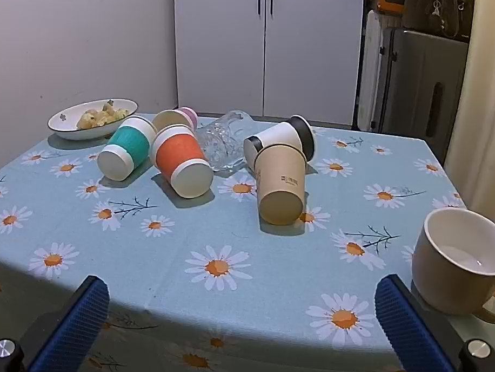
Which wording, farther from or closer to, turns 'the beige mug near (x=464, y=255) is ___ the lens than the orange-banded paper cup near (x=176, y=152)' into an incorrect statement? farther from
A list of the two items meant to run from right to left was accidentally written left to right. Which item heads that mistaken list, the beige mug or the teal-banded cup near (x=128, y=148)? the teal-banded cup
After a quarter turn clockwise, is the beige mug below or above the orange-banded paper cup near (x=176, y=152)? below
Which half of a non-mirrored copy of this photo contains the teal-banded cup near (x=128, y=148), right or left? left
